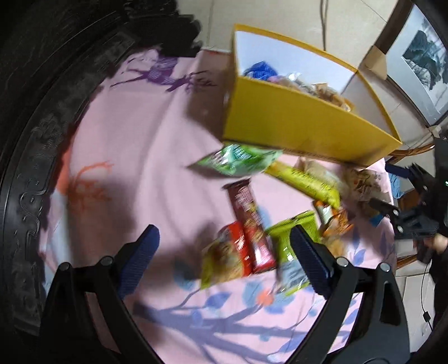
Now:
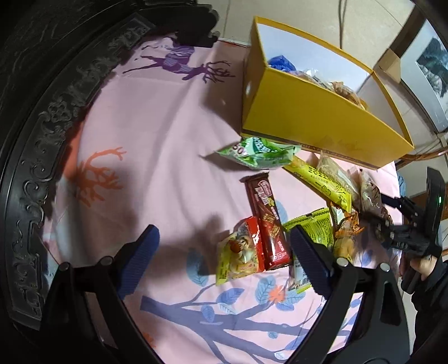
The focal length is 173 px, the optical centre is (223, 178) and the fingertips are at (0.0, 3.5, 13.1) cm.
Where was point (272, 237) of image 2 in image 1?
[255, 242]
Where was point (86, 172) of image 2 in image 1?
[77, 185]
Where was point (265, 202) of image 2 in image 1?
[247, 207]
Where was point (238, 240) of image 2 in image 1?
[221, 246]
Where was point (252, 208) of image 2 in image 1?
[234, 214]
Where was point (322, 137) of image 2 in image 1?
[304, 140]
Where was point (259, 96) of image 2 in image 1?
[236, 106]
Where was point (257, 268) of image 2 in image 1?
[241, 272]
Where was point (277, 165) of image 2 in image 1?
[254, 171]
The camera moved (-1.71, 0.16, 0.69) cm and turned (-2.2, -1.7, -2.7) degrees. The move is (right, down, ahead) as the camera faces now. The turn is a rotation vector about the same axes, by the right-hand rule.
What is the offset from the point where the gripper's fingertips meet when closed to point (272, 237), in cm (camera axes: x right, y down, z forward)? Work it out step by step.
In image 1: (255, 242)
Lens distortion: too large to triangulate
Estimated depth ~ 18.9 cm
Right of the camera ~ 5.8 cm
Down from the camera ~ 7.0 cm
Offset = (right, down, depth) - fingertips = (5.8, 7.0, 18.9) - (0.0, 3.5, 13.1) = (5.8, 3.5, 5.8) cm
Would closing now pinch that exact spot? no
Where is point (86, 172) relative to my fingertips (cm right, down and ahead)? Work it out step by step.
In image 1: (77, 185)
Lens distortion: too large to triangulate
Estimated depth ~ 17.8 cm
Right of the camera ~ -18.5 cm
Down from the camera ~ -0.8 cm
Offset = (right, down, depth) - fingertips = (-18.5, -0.8, 17.8) - (0.0, 3.5, 13.1) = (-18.5, -4.3, 4.7) cm
Would closing now pinch that exact spot? no
